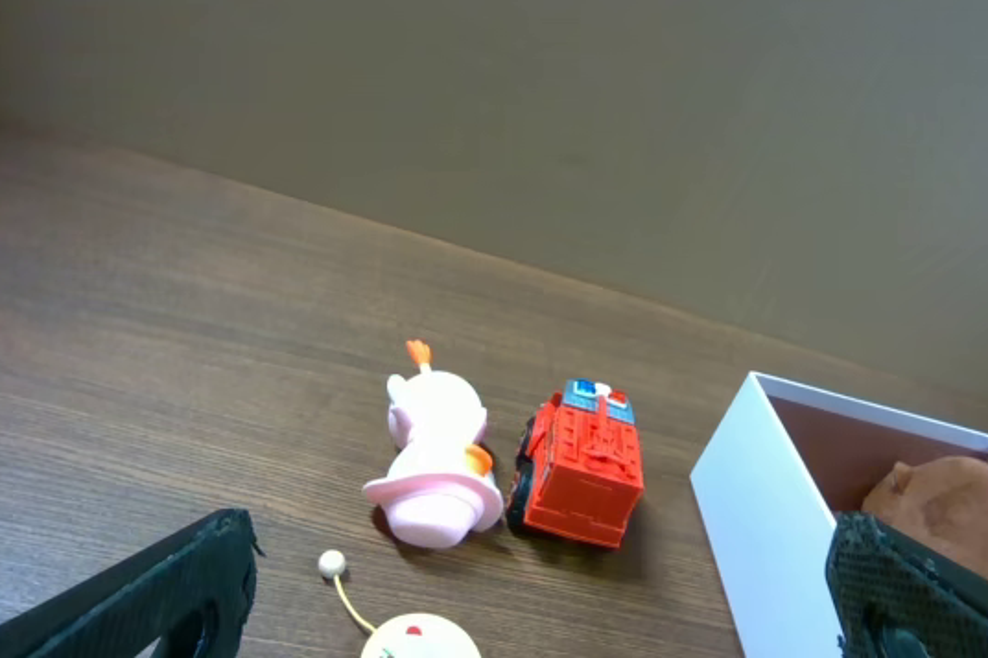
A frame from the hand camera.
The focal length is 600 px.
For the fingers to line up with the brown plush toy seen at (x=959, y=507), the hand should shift 0.239 m right.
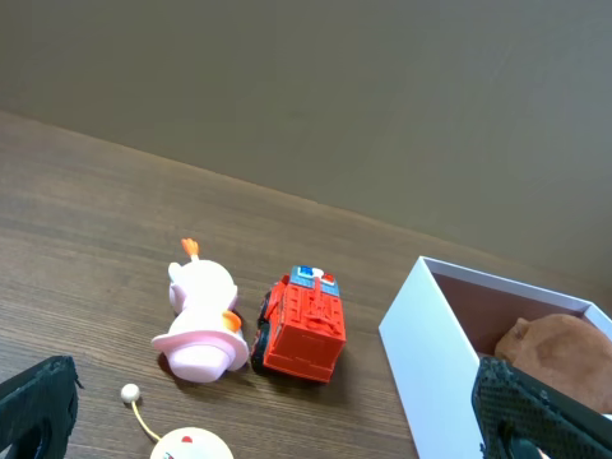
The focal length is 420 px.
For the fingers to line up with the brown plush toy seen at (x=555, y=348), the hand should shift 0.236 m right.
